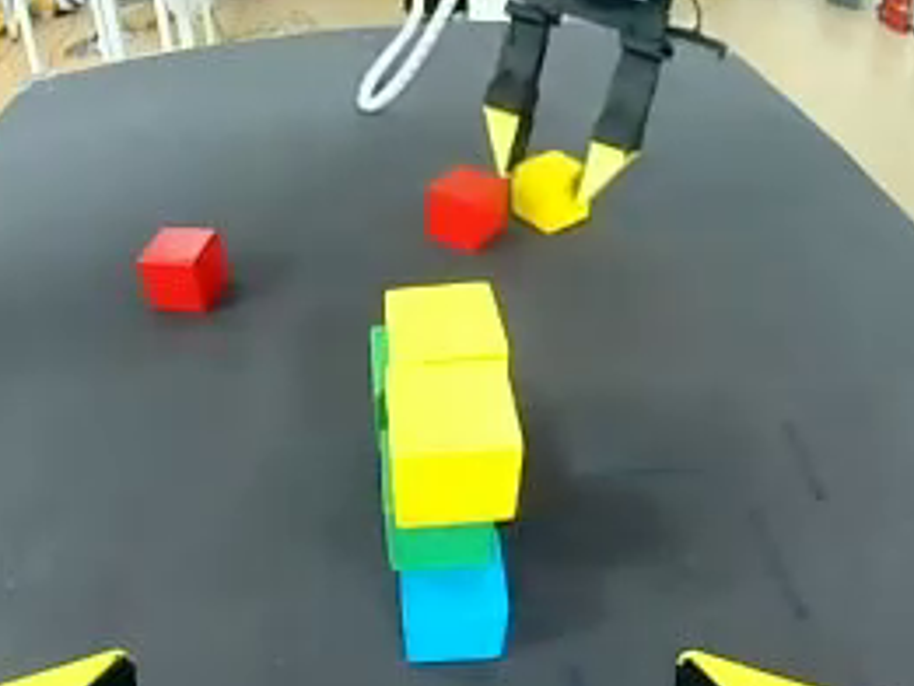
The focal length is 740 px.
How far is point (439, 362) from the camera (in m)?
0.185
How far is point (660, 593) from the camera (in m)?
0.235
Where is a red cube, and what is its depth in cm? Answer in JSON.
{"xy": [180, 271], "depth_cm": 32.4}
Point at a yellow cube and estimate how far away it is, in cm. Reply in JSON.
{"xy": [453, 414], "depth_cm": 17.4}
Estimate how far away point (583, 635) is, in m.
0.225
